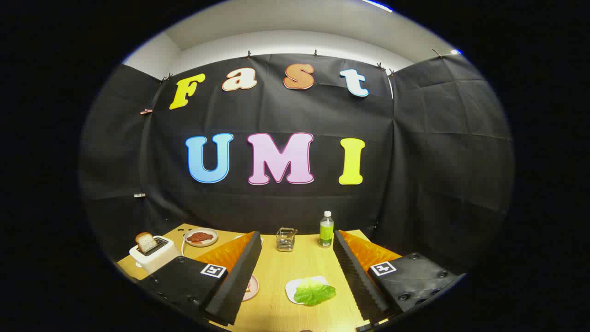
<question>Depth to pixel [181, 186], please. I need it in centimeters. Tell me briefly.</question>
<answer>Close to 78.4 centimetres.</answer>
<question>So how far is pixel [241, 87] from the green bottle at [326, 229] (centimeters)? Answer in a sentence.</question>
<answer>I'd say 103.5 centimetres.</answer>
<question>Which is nearer to the camera, would you say: the green bottle at [326, 229] or pixel [392, 107]? Tell me briefly.</question>
<answer>Going with the green bottle at [326, 229].</answer>
<question>Estimate the distance from the camera to pixel [408, 172]. I need it in centimeters. Tell me briefly.</question>
<answer>76.6 centimetres.</answer>
